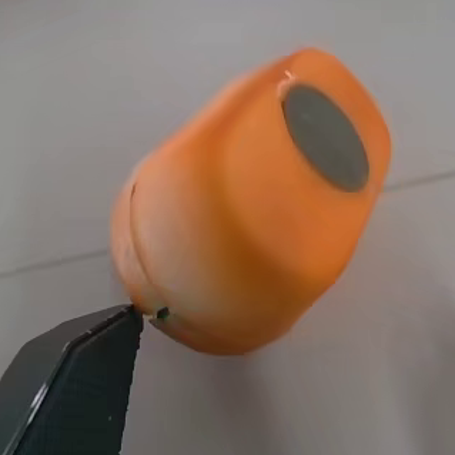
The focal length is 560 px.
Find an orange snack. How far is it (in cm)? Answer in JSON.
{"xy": [240, 218], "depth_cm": 8.7}
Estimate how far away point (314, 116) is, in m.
0.105
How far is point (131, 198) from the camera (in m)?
0.099
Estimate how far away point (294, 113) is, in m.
0.101
